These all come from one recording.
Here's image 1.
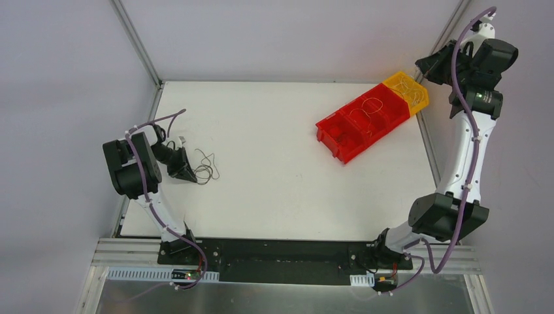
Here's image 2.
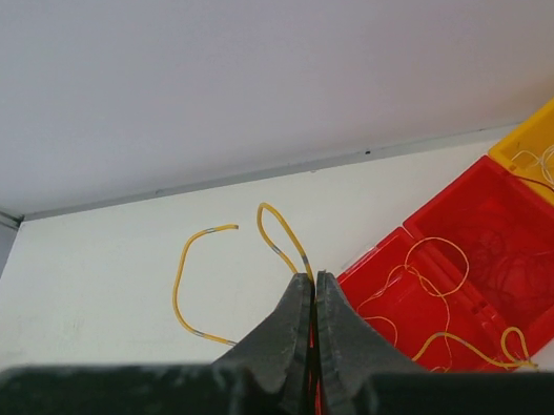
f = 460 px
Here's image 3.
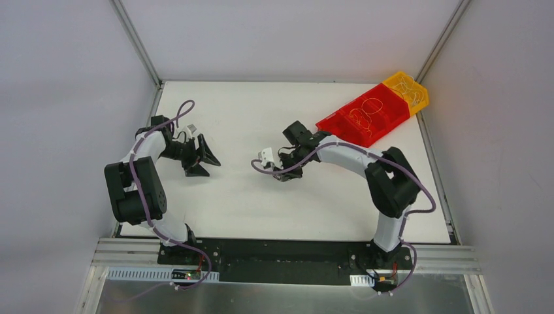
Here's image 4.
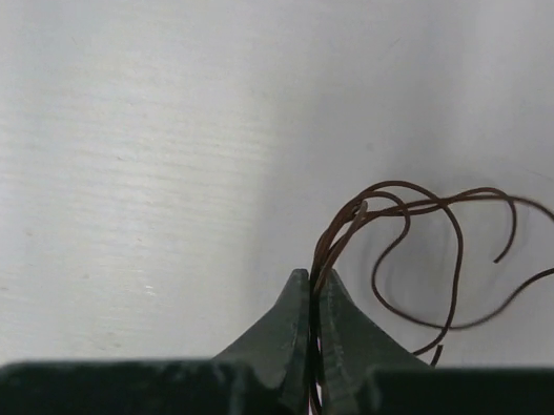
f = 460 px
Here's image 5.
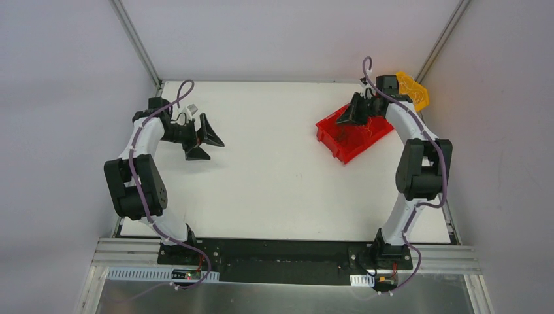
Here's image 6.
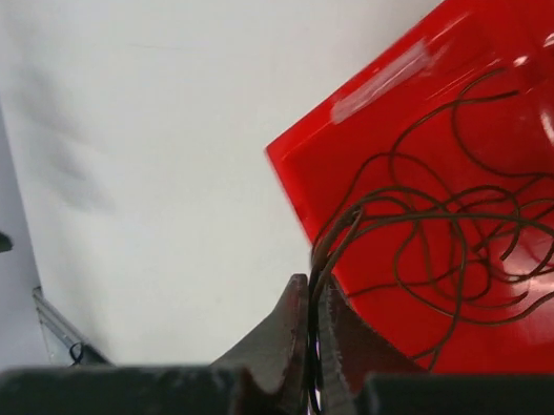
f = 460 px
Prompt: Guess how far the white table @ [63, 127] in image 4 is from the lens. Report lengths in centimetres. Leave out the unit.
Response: 18.7

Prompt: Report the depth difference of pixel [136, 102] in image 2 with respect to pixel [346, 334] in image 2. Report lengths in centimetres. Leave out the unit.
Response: 54.6

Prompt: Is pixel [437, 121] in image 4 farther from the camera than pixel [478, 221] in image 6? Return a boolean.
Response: False

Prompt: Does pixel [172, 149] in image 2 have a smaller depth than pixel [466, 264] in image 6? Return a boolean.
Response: False

